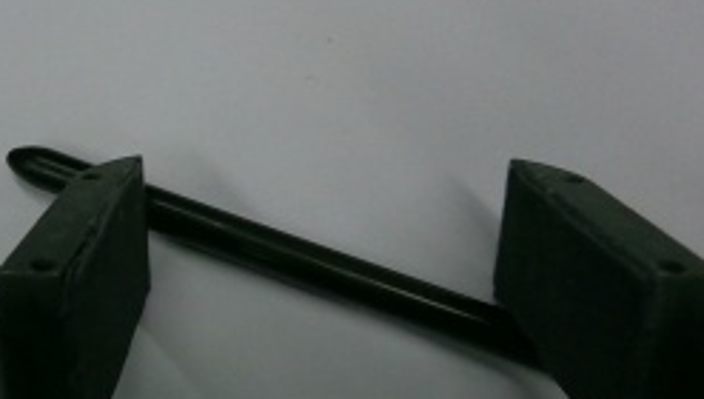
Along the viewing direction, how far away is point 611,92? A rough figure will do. 13 cm
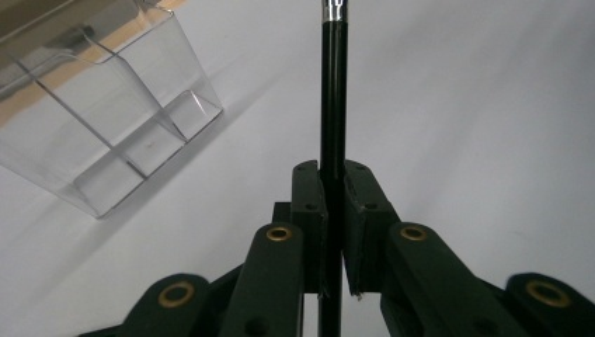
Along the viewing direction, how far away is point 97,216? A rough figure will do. 21 cm
